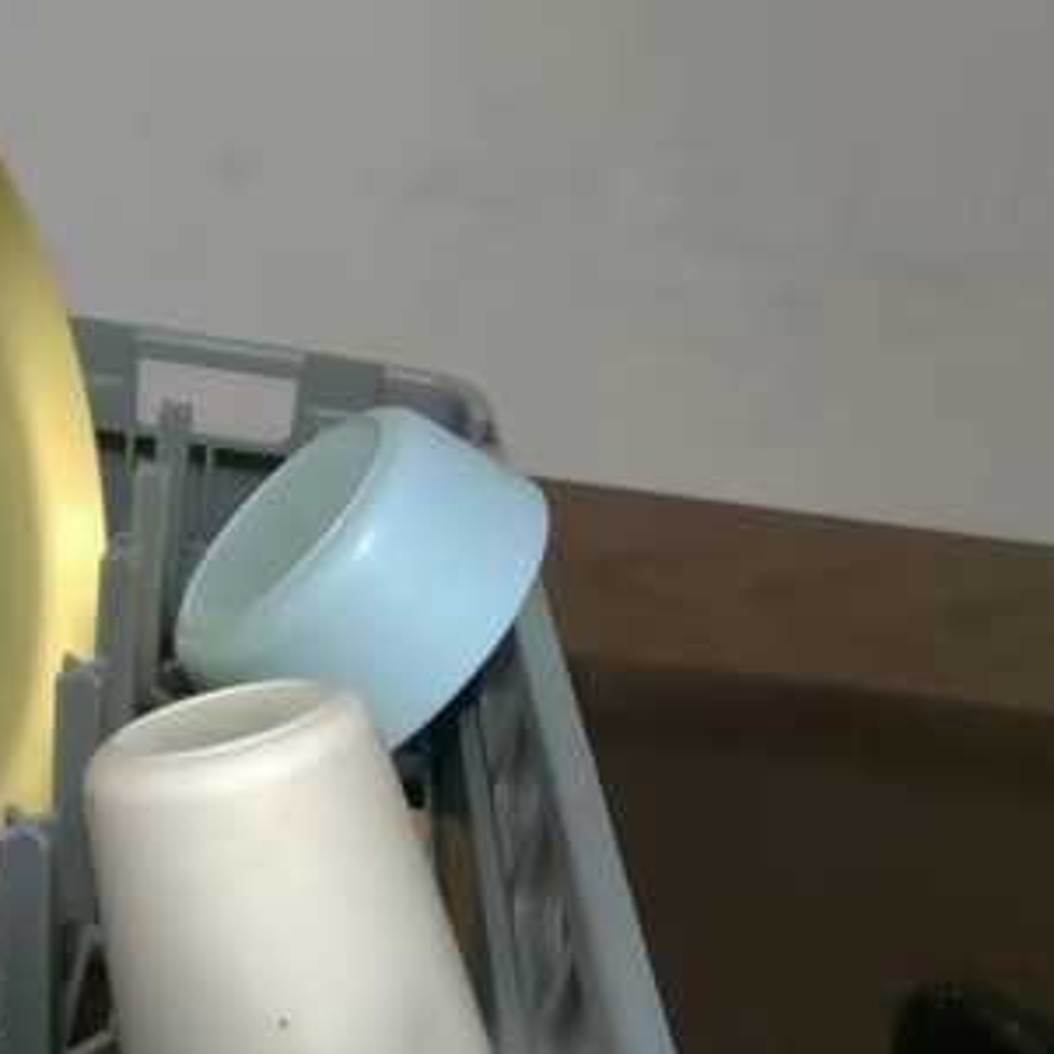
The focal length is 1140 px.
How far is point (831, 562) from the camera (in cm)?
59.8
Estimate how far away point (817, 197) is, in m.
0.563
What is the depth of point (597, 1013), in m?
0.194
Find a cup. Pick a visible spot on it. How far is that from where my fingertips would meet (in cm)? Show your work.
Where the fingertips would meet: at (371, 1035), depth: about 9.5 cm
Cup: at (278, 929), depth: about 19.7 cm
Ahead = object depth - fingertip depth = 19.7 - 9.5 = 10.2 cm
Right of the fingertips: about -1.7 cm
Down from the fingertips: about 1.8 cm
Distance = sqrt(ahead^2 + right^2 + down^2) = sqrt(10.2^2 + (-1.7)^2 + 1.8^2) = 10.5 cm
